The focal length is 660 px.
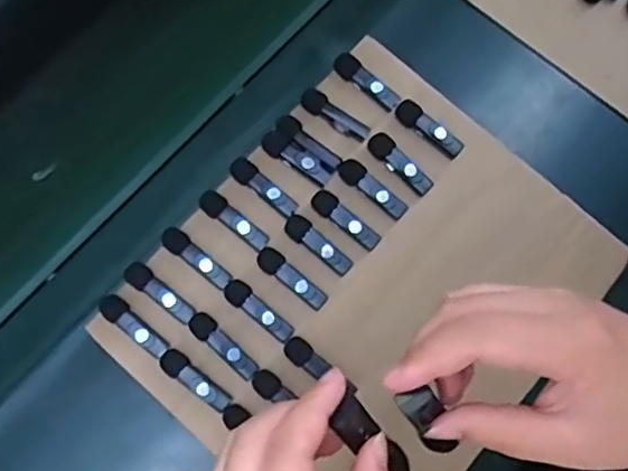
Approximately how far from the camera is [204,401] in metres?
0.507

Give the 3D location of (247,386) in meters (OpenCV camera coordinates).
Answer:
(-0.052, 0.118, 0.514)

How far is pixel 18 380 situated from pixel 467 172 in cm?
41.9

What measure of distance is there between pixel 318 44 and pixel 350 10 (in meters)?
0.051

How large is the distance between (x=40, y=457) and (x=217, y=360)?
180 millimetres

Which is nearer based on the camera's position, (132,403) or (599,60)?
(132,403)

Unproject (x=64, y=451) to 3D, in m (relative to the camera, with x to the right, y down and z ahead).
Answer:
(-0.211, 0.183, 0.548)

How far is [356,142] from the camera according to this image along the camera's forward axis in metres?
0.562

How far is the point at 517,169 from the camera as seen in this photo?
22.72 inches

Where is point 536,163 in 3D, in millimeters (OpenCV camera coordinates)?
(206, -66, 628)

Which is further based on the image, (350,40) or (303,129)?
(350,40)

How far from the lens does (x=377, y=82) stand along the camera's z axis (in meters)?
0.570

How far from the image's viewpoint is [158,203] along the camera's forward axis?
59.1 cm

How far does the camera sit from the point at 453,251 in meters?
0.556

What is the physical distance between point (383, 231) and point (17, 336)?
325mm

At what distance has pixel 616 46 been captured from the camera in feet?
2.144

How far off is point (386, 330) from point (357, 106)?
0.624 feet

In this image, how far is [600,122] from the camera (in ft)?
2.107

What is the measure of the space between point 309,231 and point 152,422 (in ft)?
0.683

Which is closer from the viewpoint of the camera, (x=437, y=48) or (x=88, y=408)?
(x=88, y=408)

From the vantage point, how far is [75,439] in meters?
0.550
